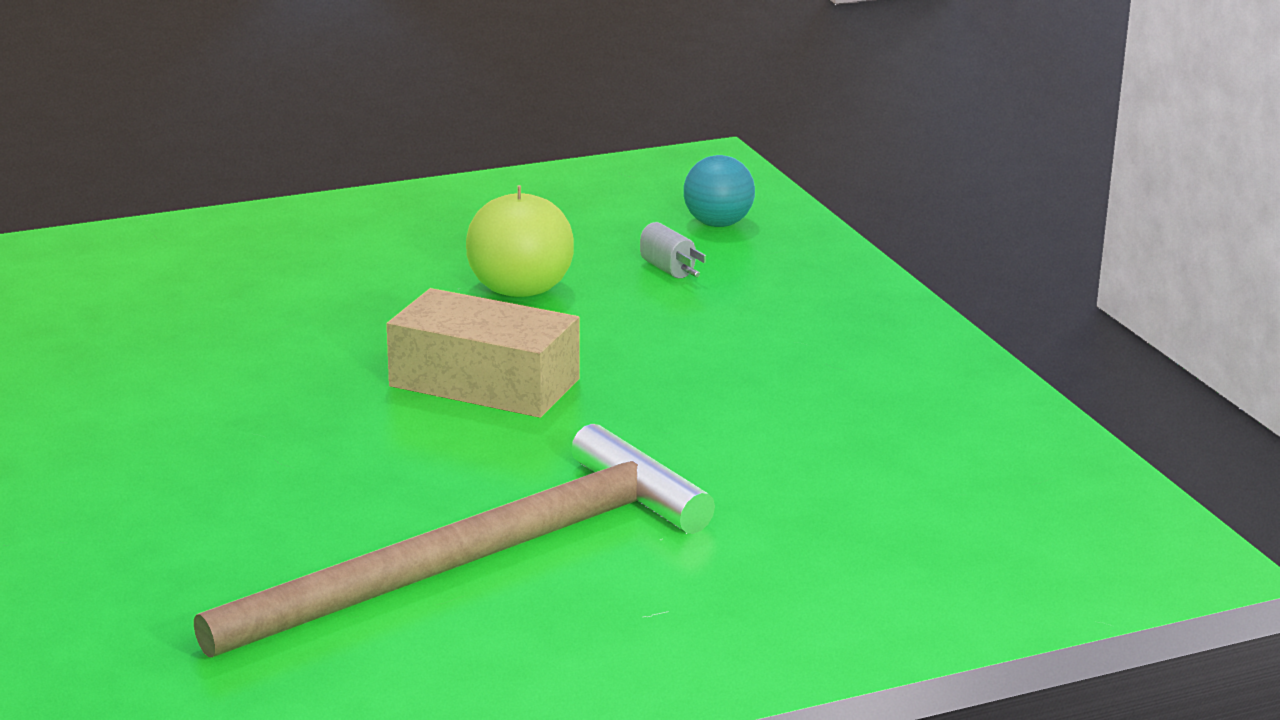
- the box seen at (483, 352) → the hammer seen at (464, 542) length: 0.7 feet.
- larger camera distance the hammer seen at (464, 542) or the plug seen at (669, 251): The plug.
- point-to-point distance the plug seen at (669, 251)–the ball seen at (719, 191): 0.3 feet.
- d(the surface at (245, 467), the surface at (412, 353)): 0.5 feet.
- the ball seen at (719, 191) camera range: 5.7 feet.
- more distant: the box seen at (483, 352) or the surface at (210, 126): The surface at (210, 126).
